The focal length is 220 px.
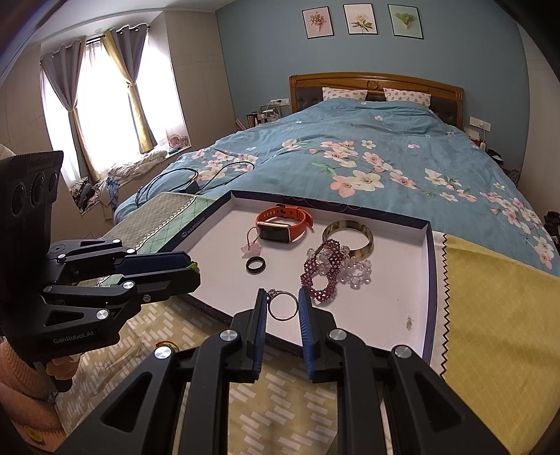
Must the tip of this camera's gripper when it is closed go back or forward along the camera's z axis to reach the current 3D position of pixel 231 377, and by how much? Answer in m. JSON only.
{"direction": "back", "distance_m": 0.063}

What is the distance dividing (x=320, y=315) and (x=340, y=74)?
2328mm

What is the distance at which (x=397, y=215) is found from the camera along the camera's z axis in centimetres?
23.5

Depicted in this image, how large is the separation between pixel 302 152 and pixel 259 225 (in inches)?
18.60

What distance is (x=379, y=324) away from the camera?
0.166m

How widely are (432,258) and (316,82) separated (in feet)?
7.508

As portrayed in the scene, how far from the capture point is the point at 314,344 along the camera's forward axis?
0.076 meters

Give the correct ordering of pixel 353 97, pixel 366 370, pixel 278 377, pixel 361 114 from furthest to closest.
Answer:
pixel 353 97 → pixel 361 114 → pixel 278 377 → pixel 366 370

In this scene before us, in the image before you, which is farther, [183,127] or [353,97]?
[183,127]

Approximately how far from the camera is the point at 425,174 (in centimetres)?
59.9

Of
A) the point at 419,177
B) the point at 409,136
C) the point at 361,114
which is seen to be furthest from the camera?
the point at 361,114

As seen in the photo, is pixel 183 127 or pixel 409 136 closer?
pixel 409 136

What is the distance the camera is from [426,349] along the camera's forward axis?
117 mm

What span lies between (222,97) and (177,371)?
119.92 inches

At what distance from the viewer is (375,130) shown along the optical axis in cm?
99.3

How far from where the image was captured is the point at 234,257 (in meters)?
0.259

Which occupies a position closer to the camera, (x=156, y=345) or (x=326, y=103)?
(x=156, y=345)

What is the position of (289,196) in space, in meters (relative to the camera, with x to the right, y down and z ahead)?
(0.011, -0.065, 0.298)

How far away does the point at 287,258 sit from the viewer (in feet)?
0.805

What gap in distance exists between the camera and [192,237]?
0.284 metres

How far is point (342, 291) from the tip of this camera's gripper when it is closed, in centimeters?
9.3

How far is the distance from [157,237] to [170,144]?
249.1 cm

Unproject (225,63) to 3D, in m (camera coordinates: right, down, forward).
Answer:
(-0.751, -2.395, 2.067)

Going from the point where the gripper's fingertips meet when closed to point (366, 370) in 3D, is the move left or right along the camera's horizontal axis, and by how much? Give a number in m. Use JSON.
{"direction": "right", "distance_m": 0.027}

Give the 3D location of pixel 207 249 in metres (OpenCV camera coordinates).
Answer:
(-0.099, 0.009, 0.279)

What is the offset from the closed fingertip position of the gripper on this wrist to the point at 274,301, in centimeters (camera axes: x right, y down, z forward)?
(-0.7, 2.0, 7.4)

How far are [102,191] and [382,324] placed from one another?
2210mm
